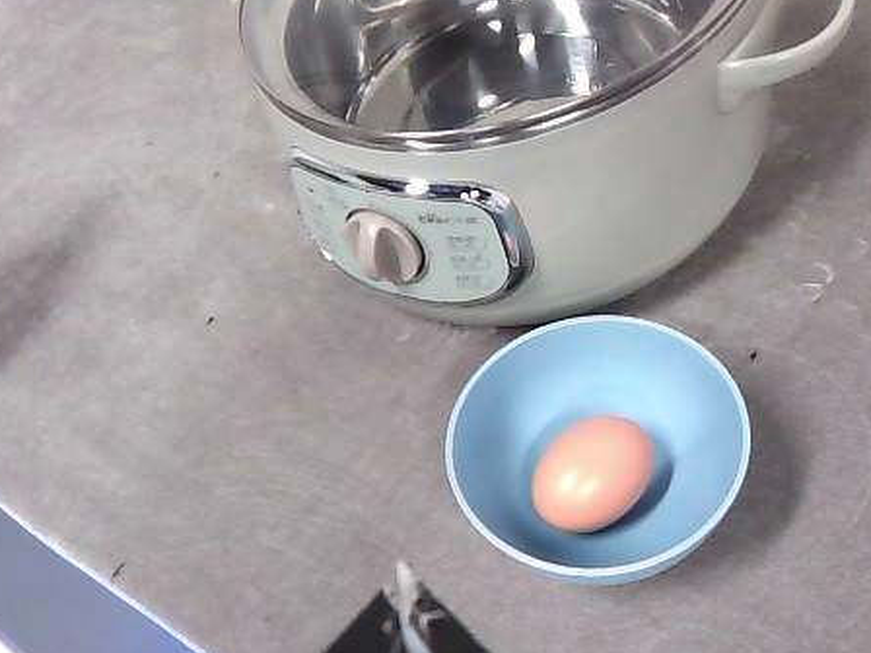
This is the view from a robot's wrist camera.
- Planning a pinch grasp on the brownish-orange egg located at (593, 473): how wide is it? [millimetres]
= 43
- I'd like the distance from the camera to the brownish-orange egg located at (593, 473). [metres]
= 0.363
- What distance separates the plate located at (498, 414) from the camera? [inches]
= 15.4
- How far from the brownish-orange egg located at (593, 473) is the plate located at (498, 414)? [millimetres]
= 52
